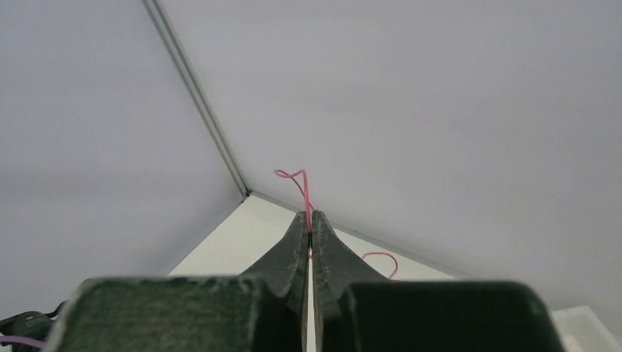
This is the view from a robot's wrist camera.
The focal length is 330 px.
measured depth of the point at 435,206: 61.3 cm
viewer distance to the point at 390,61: 47.9 cm
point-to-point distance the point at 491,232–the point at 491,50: 32.9 cm
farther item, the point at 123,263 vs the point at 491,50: The point at 123,263
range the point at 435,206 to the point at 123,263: 76.8 cm
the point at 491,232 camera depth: 57.2 cm
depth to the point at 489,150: 47.3 cm
